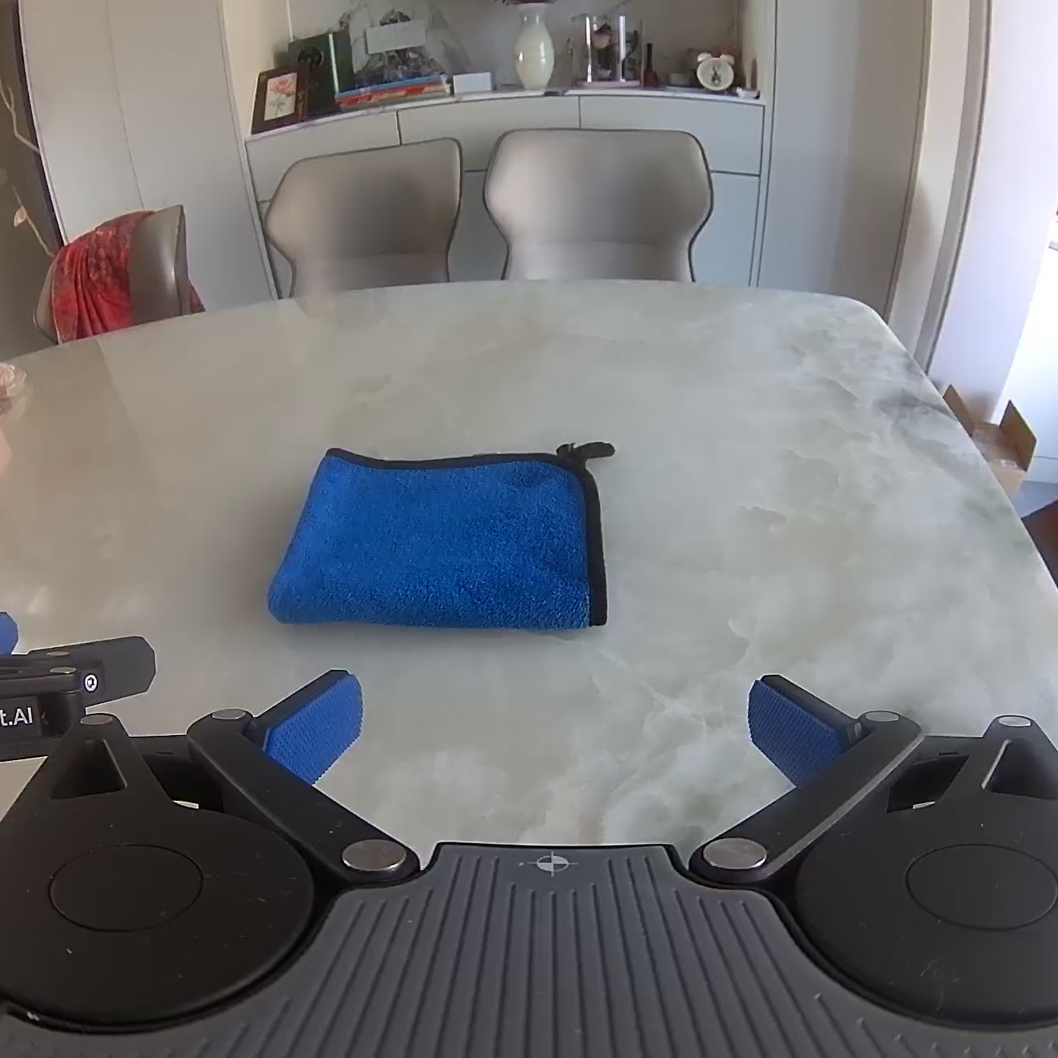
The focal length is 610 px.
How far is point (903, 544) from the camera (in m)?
0.370
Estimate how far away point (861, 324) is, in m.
0.614
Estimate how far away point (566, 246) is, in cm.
115.0
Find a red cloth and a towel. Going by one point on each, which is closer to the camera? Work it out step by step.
Red cloth: at (89, 269), depth ≈ 94.7 cm
Towel: at (478, 541), depth ≈ 34.9 cm
Depths: 34.9 < 94.7
Answer: towel
